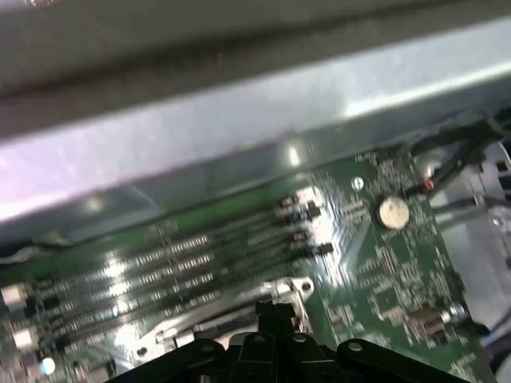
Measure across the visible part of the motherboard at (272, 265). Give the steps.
Physical size ≈ 25.3 cm
Edges: (17, 265), (451, 265)
Apparent size = 451 - 17 = 434 px
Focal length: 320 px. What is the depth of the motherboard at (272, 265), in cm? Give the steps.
Distance from the camera = focal length * physical size / apparent size = 320 * 25.3 / 434 = 18.7 cm
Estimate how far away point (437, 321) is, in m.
0.182
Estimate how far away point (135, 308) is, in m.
0.167
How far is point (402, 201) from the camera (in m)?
0.194
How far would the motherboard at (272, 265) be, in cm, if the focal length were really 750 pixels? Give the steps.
Distance from the camera = focal length * physical size / apparent size = 750 * 25.3 / 434 = 43.7 cm
